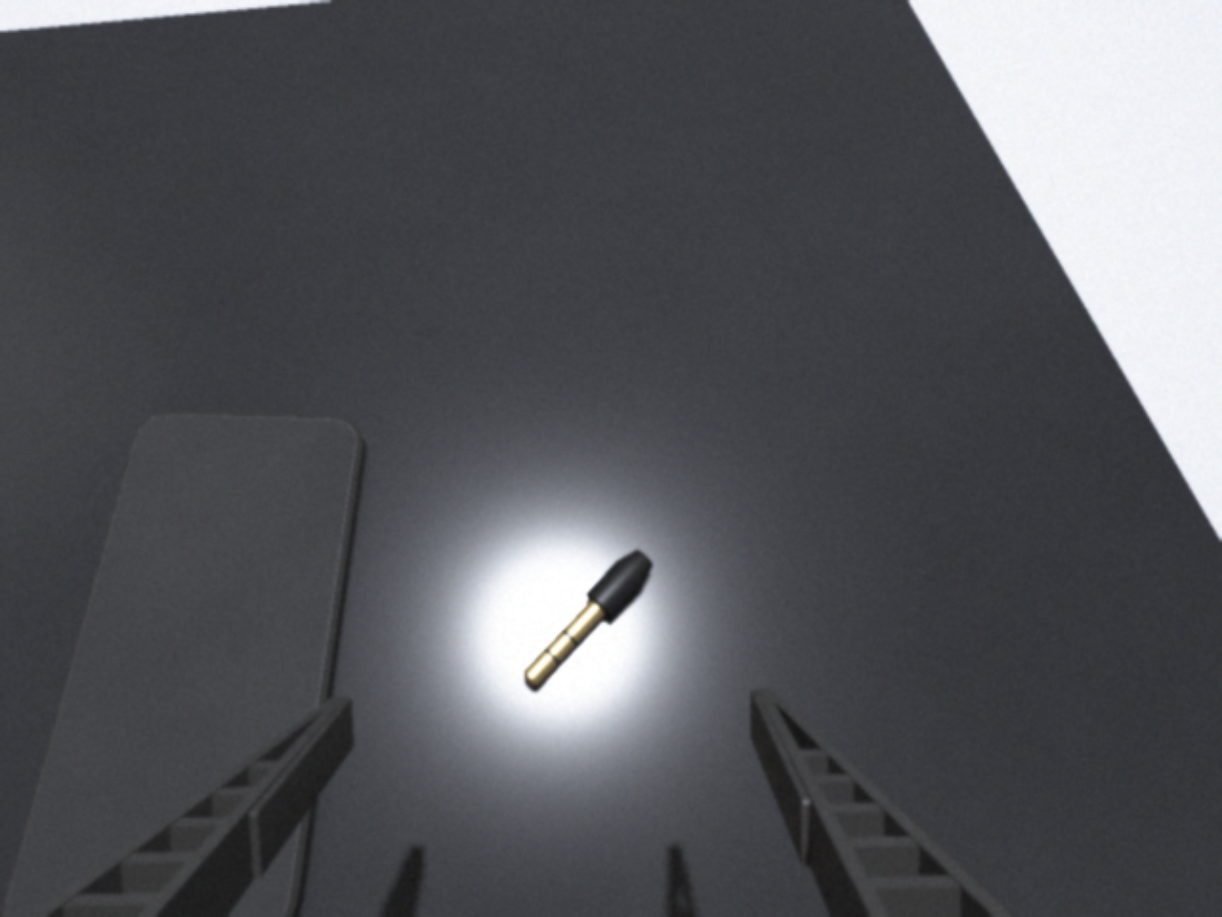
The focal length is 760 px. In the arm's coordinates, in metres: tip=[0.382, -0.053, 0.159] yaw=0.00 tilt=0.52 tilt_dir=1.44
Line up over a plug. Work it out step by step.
Plug: pixel (596, 608)
Spot straight below the gripper: (552, 754)
Error right in the picture ≈ 0.012 m
Error up in the picture ≈ 0.040 m
Picture right, in the arm's axes = (cos(yaw), sin(yaw)) = (cos(0.00), sin(0.00)) = (1.000, 0.000)
Picture up, in the arm's axes = (-sin(yaw), cos(yaw)) = (0.000, 1.000)
Move = error right × picture right + error up × picture up = 0.012 × (1.000, 0.000) + 0.040 × (0.000, 1.000) = (0.012, 0.040) m
Goal = tip + move = (0.382, -0.053) + (0.012, 0.040) = (0.394, -0.013) m
Distance to move = √(0.012² + 0.040²) = 0.042 m
Lined up to begin with (within 0.02 m)? 0.042 ≥ 0.02, so no
